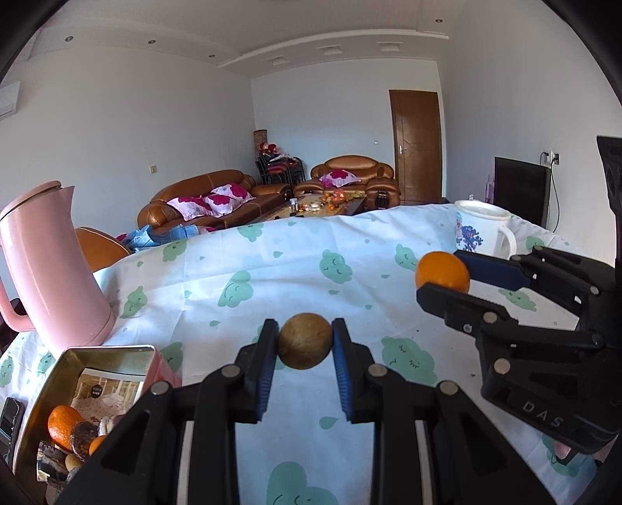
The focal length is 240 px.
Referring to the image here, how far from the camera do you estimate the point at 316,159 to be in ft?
13.224

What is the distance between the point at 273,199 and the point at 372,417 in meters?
3.133

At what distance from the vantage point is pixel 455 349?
0.182 metres

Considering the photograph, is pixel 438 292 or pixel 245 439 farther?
pixel 245 439

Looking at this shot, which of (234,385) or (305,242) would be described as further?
(305,242)

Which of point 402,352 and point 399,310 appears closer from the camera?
point 402,352

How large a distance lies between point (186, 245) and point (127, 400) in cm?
25.7

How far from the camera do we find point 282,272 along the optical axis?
338 millimetres

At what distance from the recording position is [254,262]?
0.345m

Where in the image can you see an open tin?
(58, 373)

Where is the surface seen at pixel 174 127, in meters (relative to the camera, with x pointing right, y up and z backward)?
(-1.687, 1.787, -2.365)

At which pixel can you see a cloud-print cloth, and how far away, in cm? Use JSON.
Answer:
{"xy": [272, 272], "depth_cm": 33.7}

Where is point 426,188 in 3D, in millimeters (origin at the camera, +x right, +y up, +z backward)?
(2177, 1387, -3696)

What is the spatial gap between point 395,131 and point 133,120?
3.926 meters

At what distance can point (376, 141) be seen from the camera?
11.790ft

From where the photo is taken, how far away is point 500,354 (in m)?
0.065

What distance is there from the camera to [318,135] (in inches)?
150.19

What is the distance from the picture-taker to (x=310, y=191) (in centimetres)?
331.1

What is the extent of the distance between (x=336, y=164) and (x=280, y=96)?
1828 millimetres

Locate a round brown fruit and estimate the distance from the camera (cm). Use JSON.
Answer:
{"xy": [304, 341], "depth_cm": 10.0}
